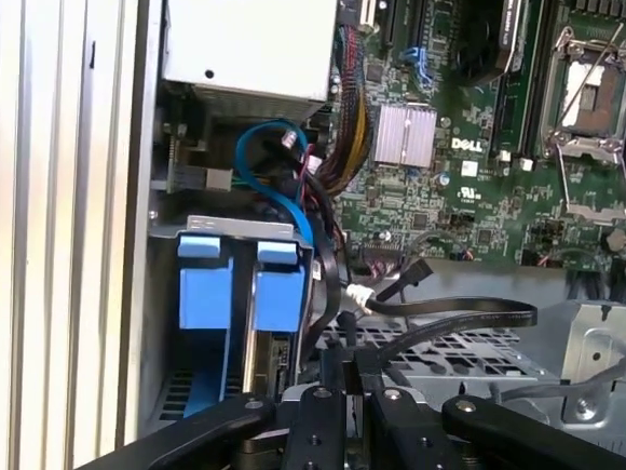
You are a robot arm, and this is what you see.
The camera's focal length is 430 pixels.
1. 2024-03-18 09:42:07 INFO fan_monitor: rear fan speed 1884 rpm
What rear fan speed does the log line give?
The log line gives a rear fan speed of 1884 rpm.
2. Between the surface at (317,56) and the surface at (81,258), which is nearer the lens?
That's the surface at (317,56).
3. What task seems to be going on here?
A robot or hand-held gripper seems to be working inside an opened desktop computer, perhaps to take it apart or service it.
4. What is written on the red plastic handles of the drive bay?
The plastic parts there are blue, not red.
5. Am I right that the spot near (270,351) is closer to the camera than the surface at (561,118), or not? Yes or no?
yes
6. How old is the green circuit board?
I can't tell its age from the photo.
